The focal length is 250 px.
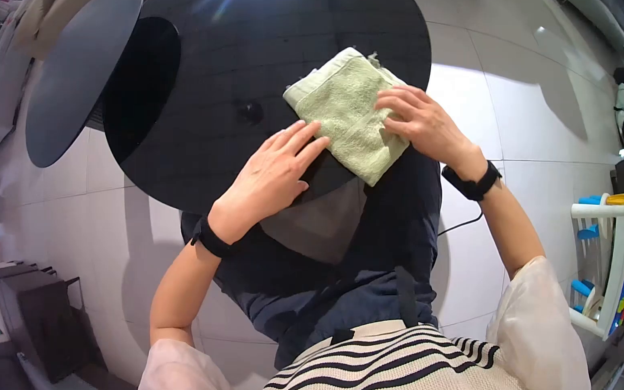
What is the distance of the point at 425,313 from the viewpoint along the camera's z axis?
376 millimetres

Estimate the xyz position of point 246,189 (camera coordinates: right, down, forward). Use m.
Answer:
(-0.074, -0.007, 0.276)

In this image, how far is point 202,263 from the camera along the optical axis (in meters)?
0.263

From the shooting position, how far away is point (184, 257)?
26.8 cm

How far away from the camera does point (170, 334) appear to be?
0.258m

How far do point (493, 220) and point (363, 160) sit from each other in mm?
224

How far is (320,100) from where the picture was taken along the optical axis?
1.207 feet

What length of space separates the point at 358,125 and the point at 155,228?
78.5cm

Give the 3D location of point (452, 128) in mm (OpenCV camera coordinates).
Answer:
(194, -92, 294)

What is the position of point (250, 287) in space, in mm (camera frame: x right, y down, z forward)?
(-133, 202, 506)

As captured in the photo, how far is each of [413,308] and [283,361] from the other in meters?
0.263

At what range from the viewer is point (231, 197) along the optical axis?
0.275 meters

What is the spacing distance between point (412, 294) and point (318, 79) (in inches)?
15.70

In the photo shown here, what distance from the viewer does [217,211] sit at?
0.269 metres

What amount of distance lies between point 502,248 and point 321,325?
1.056 feet

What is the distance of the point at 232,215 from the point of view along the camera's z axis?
0.265m

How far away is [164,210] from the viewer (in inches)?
30.38

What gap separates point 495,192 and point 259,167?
32.0cm
